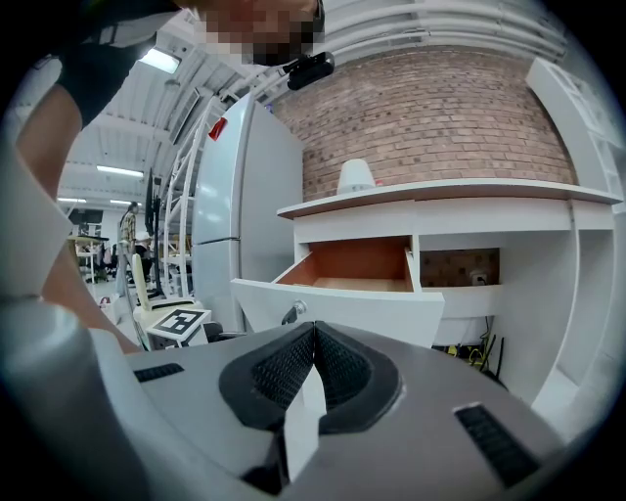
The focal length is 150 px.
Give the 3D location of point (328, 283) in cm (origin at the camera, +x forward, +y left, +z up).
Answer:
(45.4, -4.0, -10.8)

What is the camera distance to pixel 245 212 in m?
0.596

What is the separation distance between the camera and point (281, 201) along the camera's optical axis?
31.56 inches

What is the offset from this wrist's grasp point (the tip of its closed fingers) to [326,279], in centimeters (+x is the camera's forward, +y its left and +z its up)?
(37.1, -4.2, -4.8)

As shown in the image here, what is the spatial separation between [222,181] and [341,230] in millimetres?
585

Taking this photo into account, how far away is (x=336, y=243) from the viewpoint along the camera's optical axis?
0.436 m

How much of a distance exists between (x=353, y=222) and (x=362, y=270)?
15.6 centimetres

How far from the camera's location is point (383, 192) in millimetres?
258

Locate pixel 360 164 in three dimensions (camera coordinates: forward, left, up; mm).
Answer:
(680, -229, 426)

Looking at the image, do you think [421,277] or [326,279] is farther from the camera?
[421,277]

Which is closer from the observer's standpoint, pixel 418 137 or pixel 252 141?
pixel 252 141

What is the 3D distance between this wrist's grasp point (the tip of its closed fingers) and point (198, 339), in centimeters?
11.9

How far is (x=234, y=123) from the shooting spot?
0.570 m

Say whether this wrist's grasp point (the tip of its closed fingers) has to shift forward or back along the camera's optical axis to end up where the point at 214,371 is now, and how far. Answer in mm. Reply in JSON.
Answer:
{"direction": "back", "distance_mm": 64}

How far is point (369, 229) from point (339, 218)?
0.078 meters

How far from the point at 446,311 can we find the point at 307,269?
0.681 m

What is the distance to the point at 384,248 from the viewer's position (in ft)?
1.238

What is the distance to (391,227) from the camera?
0.997 ft

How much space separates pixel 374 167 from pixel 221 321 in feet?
3.906

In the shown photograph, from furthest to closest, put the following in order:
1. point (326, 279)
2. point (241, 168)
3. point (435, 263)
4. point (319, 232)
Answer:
point (435, 263), point (241, 168), point (326, 279), point (319, 232)

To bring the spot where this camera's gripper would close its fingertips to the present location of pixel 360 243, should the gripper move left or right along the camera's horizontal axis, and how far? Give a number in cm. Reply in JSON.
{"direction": "right", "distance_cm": 13.3}

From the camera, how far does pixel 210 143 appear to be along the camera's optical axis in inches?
27.64

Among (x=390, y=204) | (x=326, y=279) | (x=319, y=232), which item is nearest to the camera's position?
(x=390, y=204)

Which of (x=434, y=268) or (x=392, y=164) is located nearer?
(x=434, y=268)

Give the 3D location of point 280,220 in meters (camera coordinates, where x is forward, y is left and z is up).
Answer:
(0.791, 0.192, 0.153)

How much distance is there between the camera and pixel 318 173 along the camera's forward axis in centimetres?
101.6

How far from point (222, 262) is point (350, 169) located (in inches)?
28.89
